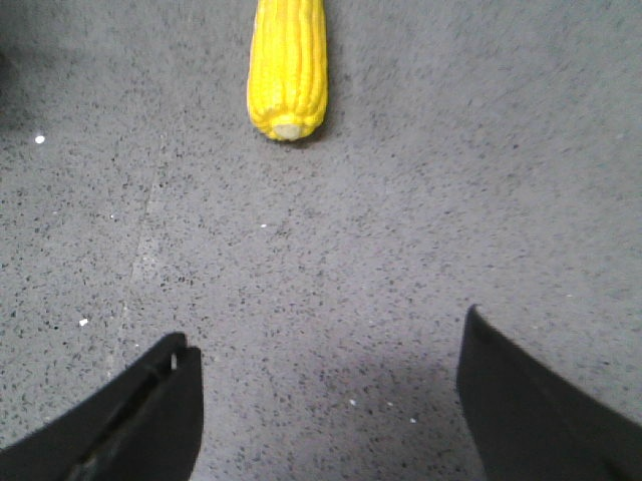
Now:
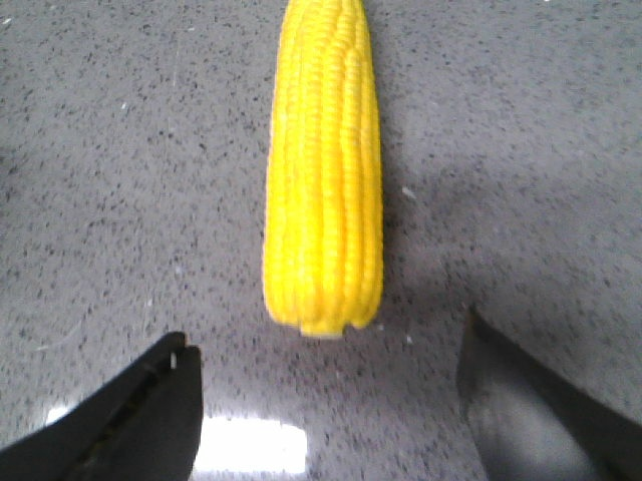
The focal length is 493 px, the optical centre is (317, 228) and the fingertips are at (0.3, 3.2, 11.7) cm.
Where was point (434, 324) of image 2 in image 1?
[365, 147]
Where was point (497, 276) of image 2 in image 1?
[407, 121]
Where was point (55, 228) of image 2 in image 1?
[100, 94]
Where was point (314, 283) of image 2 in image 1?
[281, 90]
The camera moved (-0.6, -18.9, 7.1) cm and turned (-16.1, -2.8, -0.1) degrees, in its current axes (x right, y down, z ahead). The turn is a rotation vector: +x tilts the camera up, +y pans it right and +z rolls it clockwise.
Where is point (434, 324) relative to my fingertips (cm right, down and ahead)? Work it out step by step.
In image 1: (365, 147)
Lens distortion: small
Corrected for the turn = (365, 147) rotated by (16.1, 2.8, 0.1) degrees = (396, -7)
Shift in y = -7 - 324 = -331 px
Pixels from centre = -7 - 228 = -235 px
Depth = (focal length × move down - pixels from centre × move ahead) / shift = (493 × (-18.9) - (-235) × 7.1) / (-331) = (-9317.7 - (-1668.5)) / (-331) = -7649.2 / (-331) = 23.1 cm
Right of the camera = (x - centre x) × depth / focal length = (434 - 317) × 23.1 / 493 = 5.5 cm
Down from the camera = (y - centre y) × depth / focal length = (324 - 228) × 23.1 / 493 = 4.5 cm
From the fingertips = (right, down, depth) - fingertips = (5.5, 4.5, 23.1) - (0.3, 3.2, 11.7) = (5.2, 1.3, 11.4) cm
Is that point where the fingertips would close? no
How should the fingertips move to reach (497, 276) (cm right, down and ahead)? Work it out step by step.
In image 1: (407, 121)
Lens distortion: small
Corrected for the turn = (407, 121) rotated by (16.1, 2.8, 0.1) degrees = (444, -40)
Shift in y = -40 - 276 = -316 px
Pixels from centre = -40 - 228 = -268 px
Depth = (focal length × move down - pixels from centre × move ahead) / shift = (493 × (-18.9) - (-268) × 7.1) / (-316) = (-9317.7 - (-1902.8)) / (-316) = -7414.9 / (-316) = 23.5 cm
Right of the camera = (x - centre x) × depth / focal length = (497 - 317) × 23.5 / 493 = 8.6 cm
Down from the camera = (y - centre y) × depth / focal length = (276 - 228) × 23.5 / 493 = 2.3 cm
From the fingertips = (right, down, depth) - fingertips = (8.6, 2.3, 23.5) - (0.3, 3.2, 11.7) = (8.3, -0.9, 11.8) cm
Is that point where the fingertips would close? no
